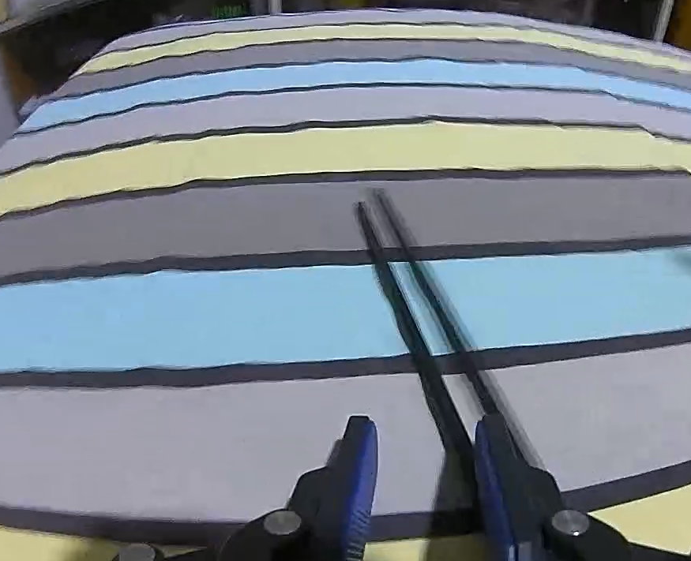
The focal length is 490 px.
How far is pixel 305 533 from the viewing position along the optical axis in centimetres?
7.6

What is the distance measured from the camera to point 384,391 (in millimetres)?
144

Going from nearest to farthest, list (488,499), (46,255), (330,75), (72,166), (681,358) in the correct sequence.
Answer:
(488,499) < (681,358) < (46,255) < (72,166) < (330,75)

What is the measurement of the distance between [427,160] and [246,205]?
3.48 inches

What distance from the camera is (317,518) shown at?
3.20 inches

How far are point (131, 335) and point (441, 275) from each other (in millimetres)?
116

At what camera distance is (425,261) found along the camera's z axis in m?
0.181

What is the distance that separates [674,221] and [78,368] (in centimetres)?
26.3

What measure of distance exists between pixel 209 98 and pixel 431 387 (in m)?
0.241

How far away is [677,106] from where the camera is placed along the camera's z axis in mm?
293

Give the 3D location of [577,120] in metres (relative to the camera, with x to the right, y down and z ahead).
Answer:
(0.138, -0.101, 0.261)

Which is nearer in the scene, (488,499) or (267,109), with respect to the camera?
(488,499)

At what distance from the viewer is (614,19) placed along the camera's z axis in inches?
48.52

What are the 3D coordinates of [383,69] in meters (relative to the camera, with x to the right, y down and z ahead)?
(0.022, -0.145, 0.313)

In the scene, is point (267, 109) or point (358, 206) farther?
point (267, 109)

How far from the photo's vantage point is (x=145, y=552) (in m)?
0.070

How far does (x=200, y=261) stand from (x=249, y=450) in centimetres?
8.3

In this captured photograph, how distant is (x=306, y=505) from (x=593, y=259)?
15.1cm

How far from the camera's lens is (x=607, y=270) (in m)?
0.173

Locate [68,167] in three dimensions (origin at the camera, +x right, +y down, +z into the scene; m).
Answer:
(-0.166, -0.067, 0.248)

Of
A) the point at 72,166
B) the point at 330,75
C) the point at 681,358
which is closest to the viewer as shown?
the point at 681,358

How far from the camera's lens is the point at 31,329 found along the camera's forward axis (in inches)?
6.55

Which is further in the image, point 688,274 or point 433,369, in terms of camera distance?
point 688,274
